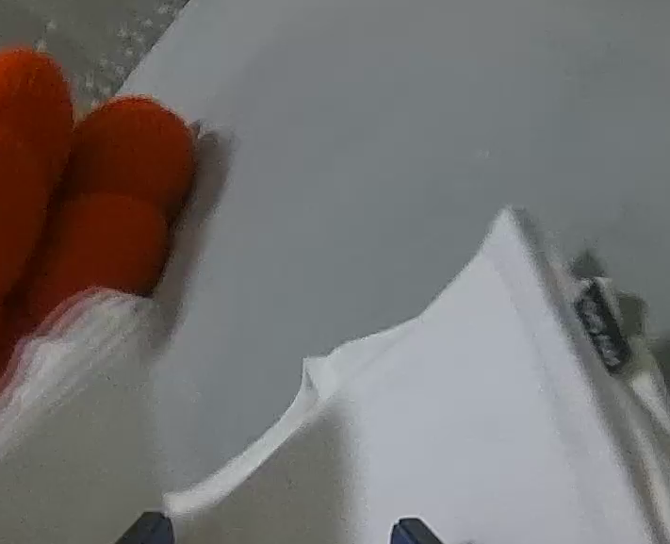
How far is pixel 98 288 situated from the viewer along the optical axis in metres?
0.500

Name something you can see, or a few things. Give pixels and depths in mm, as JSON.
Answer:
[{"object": "dark label", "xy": [602, 323], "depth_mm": 155}]

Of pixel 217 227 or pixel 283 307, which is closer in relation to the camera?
pixel 283 307

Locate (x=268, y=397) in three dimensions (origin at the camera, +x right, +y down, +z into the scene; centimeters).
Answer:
(-3.0, 5.7, 31.6)

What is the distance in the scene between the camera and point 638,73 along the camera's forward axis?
0.766ft

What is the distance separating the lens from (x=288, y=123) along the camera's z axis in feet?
1.578

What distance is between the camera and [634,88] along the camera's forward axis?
9.12 inches

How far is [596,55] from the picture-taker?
10.12 inches

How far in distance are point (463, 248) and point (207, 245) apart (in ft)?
0.851

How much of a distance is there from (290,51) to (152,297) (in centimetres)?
23.6

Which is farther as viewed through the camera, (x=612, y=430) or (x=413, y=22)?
(x=413, y=22)

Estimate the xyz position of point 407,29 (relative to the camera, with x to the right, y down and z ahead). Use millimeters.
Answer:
(45, -148, 411)

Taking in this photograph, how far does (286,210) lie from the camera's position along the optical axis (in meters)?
0.407

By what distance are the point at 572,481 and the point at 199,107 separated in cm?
67.4

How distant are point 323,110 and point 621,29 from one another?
226 mm

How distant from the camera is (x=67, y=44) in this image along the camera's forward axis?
2.257 metres

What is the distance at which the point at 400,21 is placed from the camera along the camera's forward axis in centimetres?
42.8

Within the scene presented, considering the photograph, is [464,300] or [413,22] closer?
[464,300]
